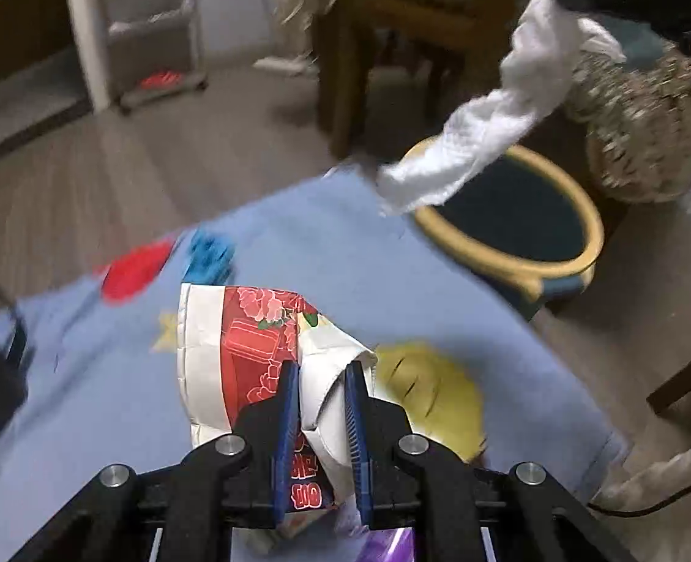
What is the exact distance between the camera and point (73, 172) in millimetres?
858

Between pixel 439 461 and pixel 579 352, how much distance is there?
662mm

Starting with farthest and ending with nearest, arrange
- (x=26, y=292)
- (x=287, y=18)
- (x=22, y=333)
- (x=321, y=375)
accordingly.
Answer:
(x=287, y=18) > (x=26, y=292) > (x=22, y=333) > (x=321, y=375)

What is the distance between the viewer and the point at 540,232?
1.662 ft

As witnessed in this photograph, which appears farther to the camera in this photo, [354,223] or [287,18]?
[287,18]

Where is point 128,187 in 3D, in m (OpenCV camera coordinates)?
(-0.539, -0.238, 0.809)

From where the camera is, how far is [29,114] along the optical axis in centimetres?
122.0

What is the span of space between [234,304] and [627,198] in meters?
0.536

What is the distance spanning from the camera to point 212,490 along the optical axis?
0.059 meters

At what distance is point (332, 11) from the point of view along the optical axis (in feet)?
2.261

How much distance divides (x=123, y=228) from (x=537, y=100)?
807mm

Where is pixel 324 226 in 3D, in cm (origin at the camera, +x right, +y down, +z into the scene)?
(-2.2, -5.5, 38.2)

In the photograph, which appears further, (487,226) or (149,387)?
(487,226)

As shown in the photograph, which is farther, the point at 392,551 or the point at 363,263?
the point at 363,263

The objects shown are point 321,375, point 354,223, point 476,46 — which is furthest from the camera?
point 476,46

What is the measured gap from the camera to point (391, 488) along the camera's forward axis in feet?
0.218

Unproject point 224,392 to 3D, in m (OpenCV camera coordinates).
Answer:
(-0.042, 0.039, 0.124)

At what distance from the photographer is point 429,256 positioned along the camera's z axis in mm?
362

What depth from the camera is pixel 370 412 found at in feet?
0.299

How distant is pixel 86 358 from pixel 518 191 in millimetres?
575

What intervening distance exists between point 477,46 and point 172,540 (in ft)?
2.134

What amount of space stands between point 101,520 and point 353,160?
0.933 m

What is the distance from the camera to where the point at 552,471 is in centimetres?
23.0
